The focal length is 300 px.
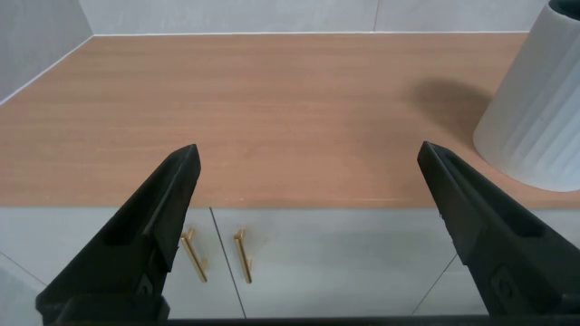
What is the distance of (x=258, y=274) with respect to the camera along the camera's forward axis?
0.574m

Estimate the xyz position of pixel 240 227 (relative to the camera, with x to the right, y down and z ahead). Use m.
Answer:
(-0.075, 0.093, 0.433)

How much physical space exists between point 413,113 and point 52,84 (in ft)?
2.461

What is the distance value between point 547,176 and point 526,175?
2.2 centimetres

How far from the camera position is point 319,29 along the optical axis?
82.7 cm

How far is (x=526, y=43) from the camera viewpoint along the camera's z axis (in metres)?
0.357

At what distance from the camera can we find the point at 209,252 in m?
0.497

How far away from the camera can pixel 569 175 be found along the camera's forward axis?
1.225ft

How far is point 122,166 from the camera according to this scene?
43.8 cm

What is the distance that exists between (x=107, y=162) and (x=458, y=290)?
75.6 centimetres

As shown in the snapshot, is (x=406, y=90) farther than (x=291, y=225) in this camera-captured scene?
Yes

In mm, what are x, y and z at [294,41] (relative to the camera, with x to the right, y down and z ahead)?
(8, -334, 790)

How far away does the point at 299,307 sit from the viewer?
73.7 centimetres

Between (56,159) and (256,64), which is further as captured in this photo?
(256,64)

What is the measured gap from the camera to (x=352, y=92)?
59.2cm

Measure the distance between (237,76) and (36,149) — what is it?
38.5 centimetres

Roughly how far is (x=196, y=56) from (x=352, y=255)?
22.87 inches

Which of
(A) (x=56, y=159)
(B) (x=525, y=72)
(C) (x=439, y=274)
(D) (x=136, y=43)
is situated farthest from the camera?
(D) (x=136, y=43)

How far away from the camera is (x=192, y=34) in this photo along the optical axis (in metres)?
0.828

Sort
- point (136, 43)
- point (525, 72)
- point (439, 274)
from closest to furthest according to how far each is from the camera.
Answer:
1. point (525, 72)
2. point (439, 274)
3. point (136, 43)

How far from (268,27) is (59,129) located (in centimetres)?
57.1

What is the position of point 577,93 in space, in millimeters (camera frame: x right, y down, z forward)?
(314, -78, 317)

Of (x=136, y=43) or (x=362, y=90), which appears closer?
(x=362, y=90)
